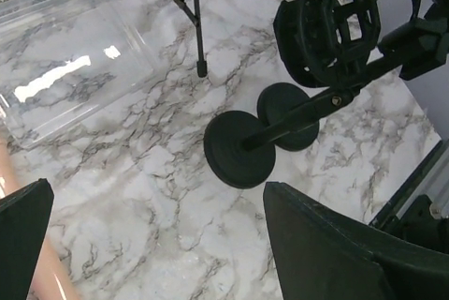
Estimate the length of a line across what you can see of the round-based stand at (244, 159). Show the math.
Actual span: about 10.6 cm
Endpoints: (222, 113), (256, 185)
Span in pixels = sqrt((256 - 222)^2 + (185 - 113)^2) = 80 px
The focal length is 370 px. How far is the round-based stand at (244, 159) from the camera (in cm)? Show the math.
Distance = focal length * actual span / span in pixels = 370 * 10.6 / 80 = 49.0 cm
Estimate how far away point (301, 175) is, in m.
0.542
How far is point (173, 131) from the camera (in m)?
0.474
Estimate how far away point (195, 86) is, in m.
0.510
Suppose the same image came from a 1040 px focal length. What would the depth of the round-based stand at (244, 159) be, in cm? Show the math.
Distance = focal length * actual span / span in pixels = 1040 * 10.6 / 80 = 137.8 cm
